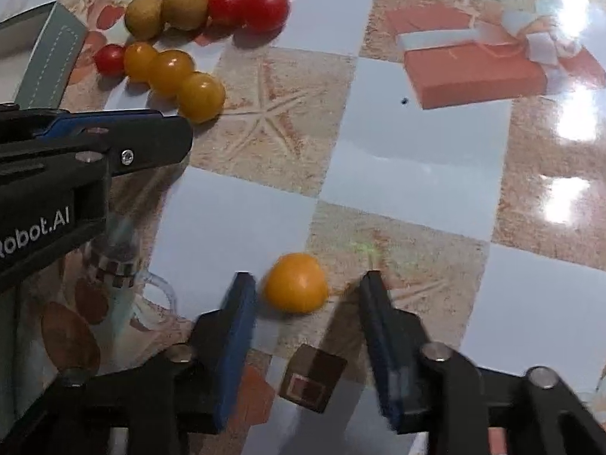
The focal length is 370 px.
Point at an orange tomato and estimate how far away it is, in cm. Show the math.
Position in the image: (295, 282)
Edges: (295, 253), (295, 315)
Size in the image = 315 - 253 = 62 px
Real size: about 2.1 cm
Distance from the camera = focal length * real size / size in the image = 370 * 2.1 / 62 = 12.5 cm
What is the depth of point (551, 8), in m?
0.13
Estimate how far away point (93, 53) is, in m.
0.20
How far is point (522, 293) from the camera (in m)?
0.11
